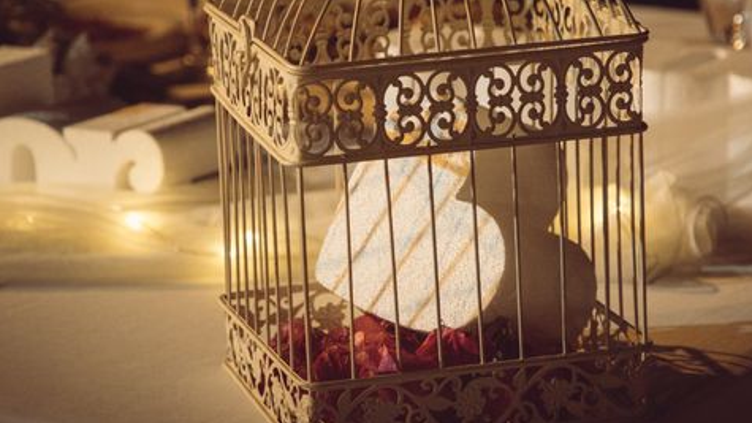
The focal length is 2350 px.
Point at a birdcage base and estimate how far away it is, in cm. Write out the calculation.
Location: (439, 400)
Endpoints: (255, 400), (648, 396)
Size in the image = √((648 − 255)² + (400 − 396)²) = 393 px
Real size ≈ 19.9 cm
Depth = focal length × real size ÷ size in the image = 2350 × 19.9 ÷ 393 = 119.0 cm
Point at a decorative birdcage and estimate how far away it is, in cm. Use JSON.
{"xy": [429, 167], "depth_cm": 117.6}
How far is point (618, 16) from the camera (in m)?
1.26
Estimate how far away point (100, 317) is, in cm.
138.0
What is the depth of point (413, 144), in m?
1.16
